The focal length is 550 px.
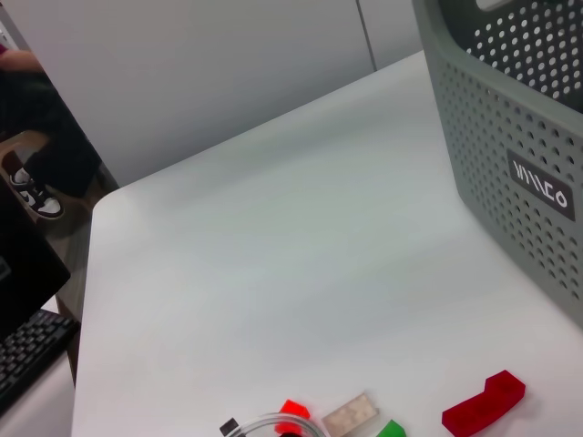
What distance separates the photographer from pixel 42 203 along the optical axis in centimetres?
219.3

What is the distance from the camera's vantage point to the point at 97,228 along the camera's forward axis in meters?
0.645

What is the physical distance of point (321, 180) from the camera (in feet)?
1.837

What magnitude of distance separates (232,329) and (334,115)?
322 millimetres

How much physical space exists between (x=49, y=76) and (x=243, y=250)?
37.6 centimetres

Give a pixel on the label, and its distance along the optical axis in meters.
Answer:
(542, 186), 0.292 meters

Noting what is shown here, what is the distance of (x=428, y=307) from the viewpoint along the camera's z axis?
38.8 centimetres

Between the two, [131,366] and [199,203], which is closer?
[131,366]

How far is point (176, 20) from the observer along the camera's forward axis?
26.64 inches

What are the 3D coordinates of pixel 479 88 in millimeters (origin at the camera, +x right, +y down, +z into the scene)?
(103, -75, 314)

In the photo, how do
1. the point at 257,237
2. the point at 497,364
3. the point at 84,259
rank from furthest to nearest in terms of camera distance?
the point at 84,259 → the point at 257,237 → the point at 497,364

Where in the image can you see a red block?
(483, 402)

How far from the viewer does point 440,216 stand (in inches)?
17.95

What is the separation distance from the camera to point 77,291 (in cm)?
188.9

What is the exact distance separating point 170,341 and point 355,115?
33.8 cm

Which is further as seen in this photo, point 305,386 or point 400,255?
point 400,255

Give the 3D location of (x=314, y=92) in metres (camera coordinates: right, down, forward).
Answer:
(0.024, -0.177, 0.757)

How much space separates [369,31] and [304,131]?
0.181 meters

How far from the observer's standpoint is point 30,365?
2.557 feet
